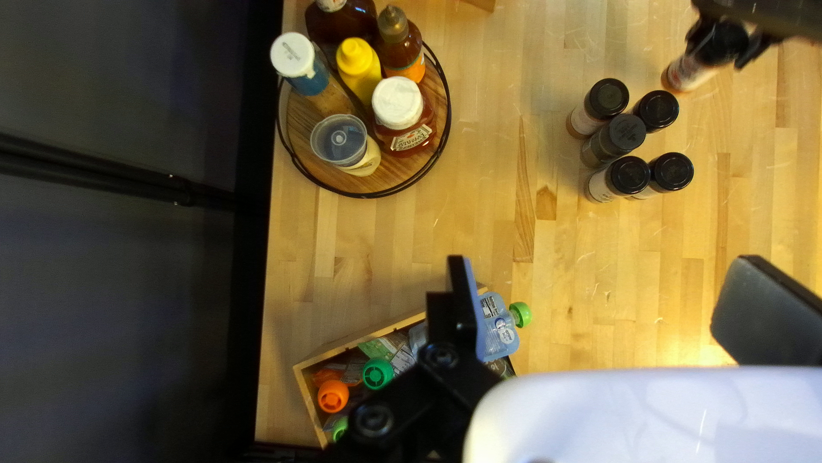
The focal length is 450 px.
The width across the white lid seen at 398,97 works out to 5.2 centimeters.
Given the round rack and the white lid seen at 398,97, the farther one from the lens is the round rack.
The 3D distance between the yellow bottle seen at 358,61 and the green cap seen at 378,370 comes to 33.2 centimeters.
As the crow flies, the white lid seen at 398,97 to the round rack seen at 400,171 is 16.4 centimeters.
